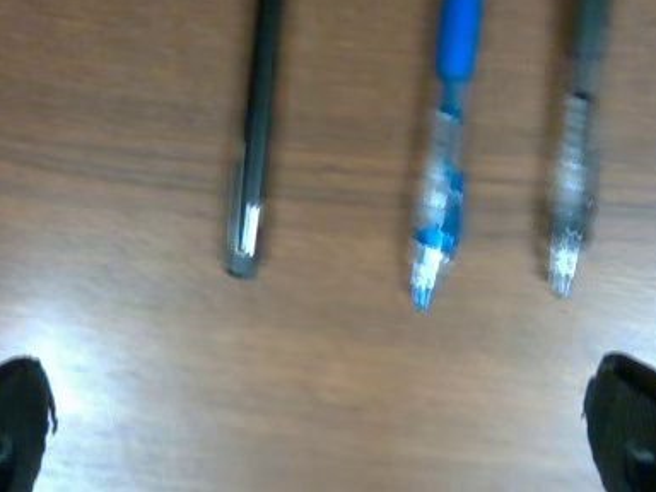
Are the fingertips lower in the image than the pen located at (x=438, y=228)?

Yes

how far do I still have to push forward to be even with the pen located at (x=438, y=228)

10.8 cm

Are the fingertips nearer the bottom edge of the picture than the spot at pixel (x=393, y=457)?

No

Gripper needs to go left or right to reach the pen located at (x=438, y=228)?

Right

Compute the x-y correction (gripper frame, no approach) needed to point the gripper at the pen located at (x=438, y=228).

Right: 4.1 cm; down: 3.2 cm

